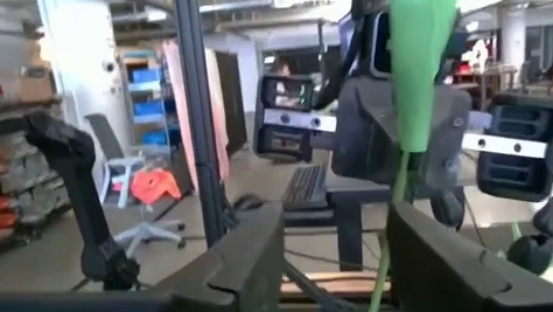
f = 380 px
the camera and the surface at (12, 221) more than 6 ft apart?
yes

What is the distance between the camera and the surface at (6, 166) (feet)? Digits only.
11.6

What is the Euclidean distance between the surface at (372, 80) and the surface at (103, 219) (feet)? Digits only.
2.2

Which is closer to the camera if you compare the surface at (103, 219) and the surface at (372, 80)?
surface at (372, 80)

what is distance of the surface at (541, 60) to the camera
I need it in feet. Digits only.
15.5

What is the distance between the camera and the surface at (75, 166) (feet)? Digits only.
2.2

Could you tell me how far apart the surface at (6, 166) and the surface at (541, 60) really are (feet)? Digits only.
20.4

